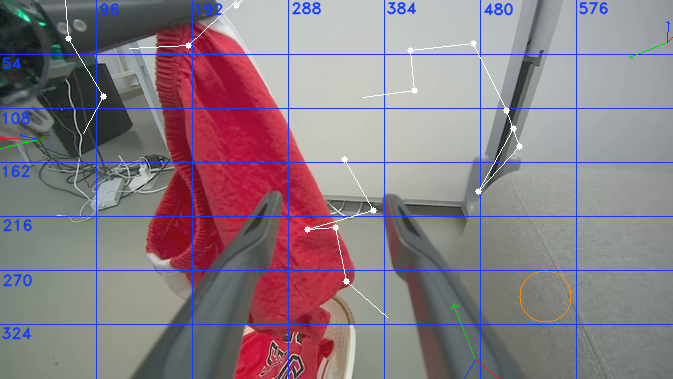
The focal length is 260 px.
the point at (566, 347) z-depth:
8.7 inches
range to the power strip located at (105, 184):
44.4 inches
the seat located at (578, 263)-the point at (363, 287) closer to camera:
the seat located at (578, 263)
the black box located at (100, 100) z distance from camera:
63.4 inches
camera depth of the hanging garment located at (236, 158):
5.9 inches
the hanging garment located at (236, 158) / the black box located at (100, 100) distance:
84.4 inches
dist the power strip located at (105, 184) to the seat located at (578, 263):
61.5 inches
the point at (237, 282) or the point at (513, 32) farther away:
the point at (513, 32)
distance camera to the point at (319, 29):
23.4 inches
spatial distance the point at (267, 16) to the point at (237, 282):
27.4 inches
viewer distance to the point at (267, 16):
23.5 inches
